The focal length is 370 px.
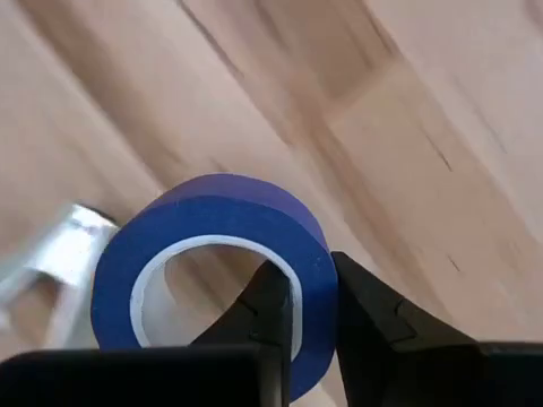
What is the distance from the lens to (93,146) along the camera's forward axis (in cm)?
13.0

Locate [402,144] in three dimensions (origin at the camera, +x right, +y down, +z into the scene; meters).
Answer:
(0.040, -0.018, 0.111)

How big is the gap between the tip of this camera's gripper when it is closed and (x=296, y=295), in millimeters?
25

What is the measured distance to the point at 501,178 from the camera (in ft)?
0.352

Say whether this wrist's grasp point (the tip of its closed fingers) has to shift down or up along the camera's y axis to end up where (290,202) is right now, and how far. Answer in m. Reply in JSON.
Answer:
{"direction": "up", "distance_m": 0.018}

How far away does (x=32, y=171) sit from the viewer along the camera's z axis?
137 millimetres

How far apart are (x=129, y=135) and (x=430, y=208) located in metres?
0.102

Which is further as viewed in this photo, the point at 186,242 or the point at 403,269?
the point at 403,269

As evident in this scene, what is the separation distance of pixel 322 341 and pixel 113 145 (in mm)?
96

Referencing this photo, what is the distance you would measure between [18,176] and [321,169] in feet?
0.372

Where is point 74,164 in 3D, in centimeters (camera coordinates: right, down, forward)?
(-7.1, -1.4, 13.3)

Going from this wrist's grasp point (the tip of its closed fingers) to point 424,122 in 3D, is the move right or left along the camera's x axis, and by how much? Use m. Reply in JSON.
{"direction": "right", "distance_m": 0.033}

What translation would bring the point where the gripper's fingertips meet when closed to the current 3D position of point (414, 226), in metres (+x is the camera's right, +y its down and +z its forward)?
(0.033, -0.011, 0.006)

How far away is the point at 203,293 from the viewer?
0.437 ft

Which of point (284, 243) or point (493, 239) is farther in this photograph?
point (493, 239)

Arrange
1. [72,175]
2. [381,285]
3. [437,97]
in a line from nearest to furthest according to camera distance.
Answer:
[381,285]
[437,97]
[72,175]

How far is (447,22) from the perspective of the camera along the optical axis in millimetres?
102

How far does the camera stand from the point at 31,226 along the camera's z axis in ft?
0.465

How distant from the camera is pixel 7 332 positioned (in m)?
0.155

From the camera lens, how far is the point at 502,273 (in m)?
0.112

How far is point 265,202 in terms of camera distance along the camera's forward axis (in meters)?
0.082

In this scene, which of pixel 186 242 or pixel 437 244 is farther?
pixel 437 244

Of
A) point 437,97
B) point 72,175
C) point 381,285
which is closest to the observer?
point 381,285

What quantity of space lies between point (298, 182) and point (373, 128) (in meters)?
0.029

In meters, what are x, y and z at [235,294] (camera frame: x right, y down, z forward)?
(-0.013, 0.033, 0.132)
